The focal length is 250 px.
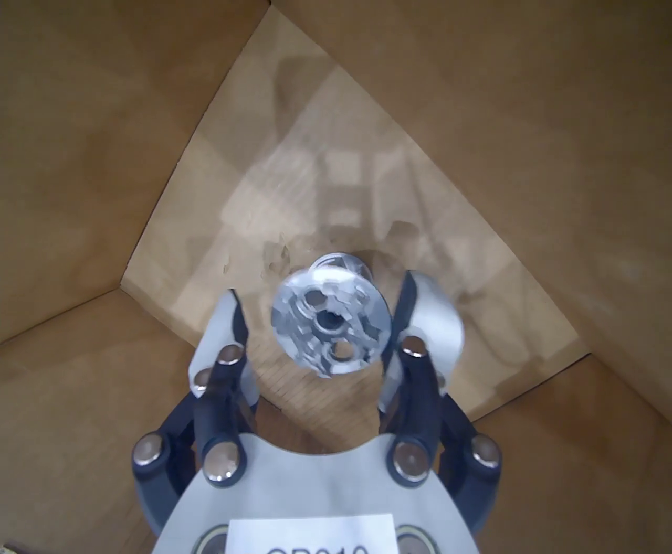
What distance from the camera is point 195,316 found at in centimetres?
21.0

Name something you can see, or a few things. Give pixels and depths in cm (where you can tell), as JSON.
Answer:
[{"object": "box floor", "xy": [315, 173], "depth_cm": 15.6}, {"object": "silver metal spool", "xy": [331, 327]}]

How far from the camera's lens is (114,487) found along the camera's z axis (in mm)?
131

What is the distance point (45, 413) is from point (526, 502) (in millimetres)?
284

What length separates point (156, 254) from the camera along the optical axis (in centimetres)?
19.5

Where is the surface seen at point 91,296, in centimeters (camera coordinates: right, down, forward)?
(-17.5, 1.3, 18.7)

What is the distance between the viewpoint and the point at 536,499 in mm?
141

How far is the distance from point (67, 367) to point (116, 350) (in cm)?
2.9

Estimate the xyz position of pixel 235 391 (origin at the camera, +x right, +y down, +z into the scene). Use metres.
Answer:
(-0.028, 0.036, 0.081)

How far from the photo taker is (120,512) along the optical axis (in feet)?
0.414

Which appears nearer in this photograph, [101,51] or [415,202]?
[101,51]

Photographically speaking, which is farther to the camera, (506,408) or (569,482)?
(506,408)

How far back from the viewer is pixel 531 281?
16.1cm

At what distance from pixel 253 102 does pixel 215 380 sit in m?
0.150

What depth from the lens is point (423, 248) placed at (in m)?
0.164

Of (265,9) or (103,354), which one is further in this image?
(103,354)

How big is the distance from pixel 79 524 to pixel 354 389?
17.9 cm

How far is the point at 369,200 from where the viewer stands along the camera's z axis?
0.157m
